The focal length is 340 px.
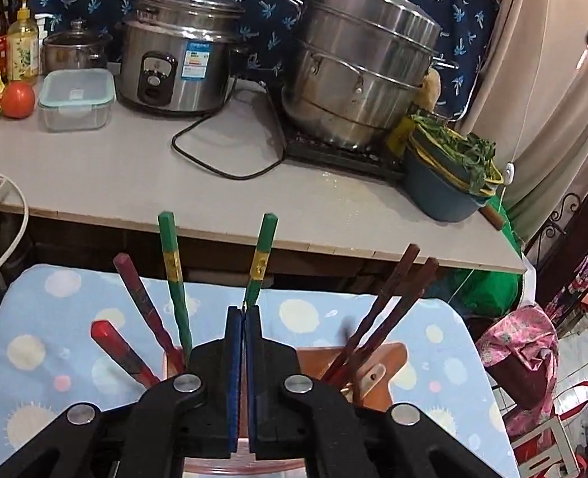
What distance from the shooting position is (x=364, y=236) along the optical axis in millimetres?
561

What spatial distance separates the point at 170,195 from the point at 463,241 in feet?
1.933

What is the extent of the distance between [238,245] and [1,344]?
0.360m

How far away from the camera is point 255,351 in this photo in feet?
0.312

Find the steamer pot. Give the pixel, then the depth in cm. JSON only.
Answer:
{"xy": [360, 58], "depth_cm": 53.6}

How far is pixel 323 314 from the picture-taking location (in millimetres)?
452

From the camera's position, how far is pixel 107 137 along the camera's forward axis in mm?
526

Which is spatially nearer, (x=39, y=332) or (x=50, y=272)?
(x=39, y=332)

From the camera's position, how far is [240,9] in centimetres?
57.1

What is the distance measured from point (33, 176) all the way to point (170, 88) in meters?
0.305

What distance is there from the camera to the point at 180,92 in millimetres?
590

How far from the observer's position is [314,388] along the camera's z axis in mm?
78

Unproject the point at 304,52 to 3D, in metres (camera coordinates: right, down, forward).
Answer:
(0.029, -0.348, 0.581)

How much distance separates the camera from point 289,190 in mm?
584

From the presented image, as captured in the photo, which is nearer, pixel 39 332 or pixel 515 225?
pixel 39 332

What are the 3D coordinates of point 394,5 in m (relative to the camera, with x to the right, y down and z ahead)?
(0.186, -0.385, 0.466)

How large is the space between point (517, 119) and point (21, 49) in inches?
53.63

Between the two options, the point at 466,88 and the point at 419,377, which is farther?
the point at 466,88
